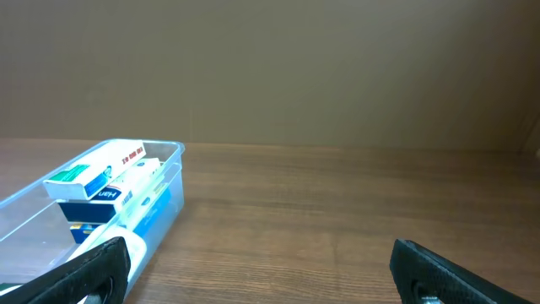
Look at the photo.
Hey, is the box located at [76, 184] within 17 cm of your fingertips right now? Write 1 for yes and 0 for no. 0
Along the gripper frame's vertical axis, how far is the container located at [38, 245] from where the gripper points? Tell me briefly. You'd move 15.2 cm down.
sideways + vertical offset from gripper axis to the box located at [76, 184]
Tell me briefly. It's 21.0 cm to the left and 8.5 cm down.
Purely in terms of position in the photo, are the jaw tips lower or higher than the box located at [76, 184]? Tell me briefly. In the photo, the jaw tips appear lower than the box located at [76, 184].
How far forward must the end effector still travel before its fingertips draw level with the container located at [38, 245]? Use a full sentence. Along the tool axis, the container located at [38, 245] sits beyond the tool tip by 15.9 cm.
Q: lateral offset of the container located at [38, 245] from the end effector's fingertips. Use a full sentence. The left/right displacement of the container located at [38, 245] relative to the tool tip is 25.8 cm to the left.
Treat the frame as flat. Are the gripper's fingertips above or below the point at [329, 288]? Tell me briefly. The gripper's fingertips appear above the point at [329, 288] in the frame.
